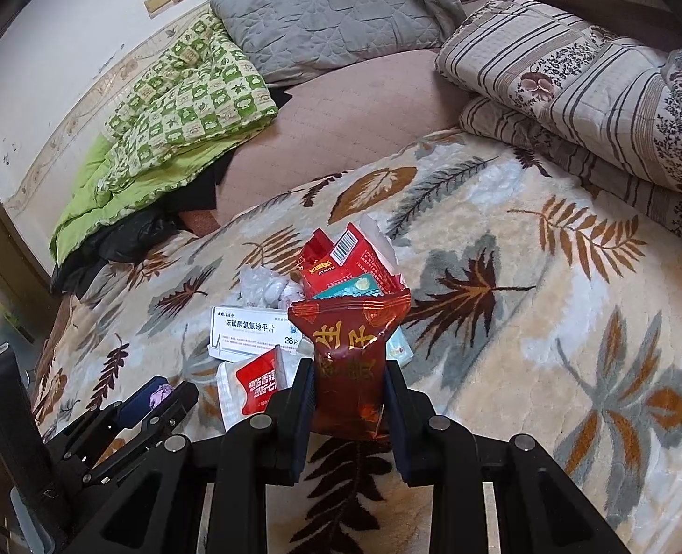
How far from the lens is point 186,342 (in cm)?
29.7

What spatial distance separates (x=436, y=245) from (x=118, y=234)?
613mm

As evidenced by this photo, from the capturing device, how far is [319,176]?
55.5cm

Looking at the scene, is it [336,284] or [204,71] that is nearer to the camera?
[336,284]

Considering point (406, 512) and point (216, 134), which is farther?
point (216, 134)

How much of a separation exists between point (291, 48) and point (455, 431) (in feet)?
2.293

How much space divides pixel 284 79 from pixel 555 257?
0.616 metres

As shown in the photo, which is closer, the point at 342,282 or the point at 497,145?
the point at 342,282

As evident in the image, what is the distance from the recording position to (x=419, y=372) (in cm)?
19.4

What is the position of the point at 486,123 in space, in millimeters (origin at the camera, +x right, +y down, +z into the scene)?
(266, -290, 430)

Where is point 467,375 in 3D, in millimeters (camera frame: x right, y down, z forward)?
(86, 66, 175)

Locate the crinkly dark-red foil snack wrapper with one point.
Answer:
[349, 358]

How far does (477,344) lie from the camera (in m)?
0.192

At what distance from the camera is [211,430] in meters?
0.206

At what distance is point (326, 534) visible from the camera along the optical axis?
0.120m

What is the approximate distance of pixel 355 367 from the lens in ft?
0.352

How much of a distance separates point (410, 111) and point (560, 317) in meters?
0.503

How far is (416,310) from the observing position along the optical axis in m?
0.238
